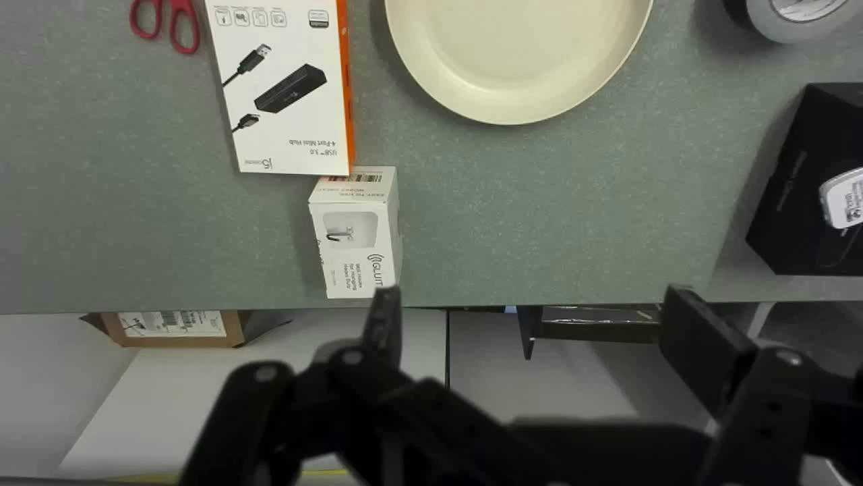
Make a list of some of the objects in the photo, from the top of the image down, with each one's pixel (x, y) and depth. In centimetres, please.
beige plate: [503, 62], 52.7 cm
white orange box: [283, 66], 49.8 cm
black box: [307, 78], 50.4 cm
small white box: [354, 216], 53.6 cm
black box: [789, 230], 57.4 cm
brown cardboard box: [207, 329], 98.5 cm

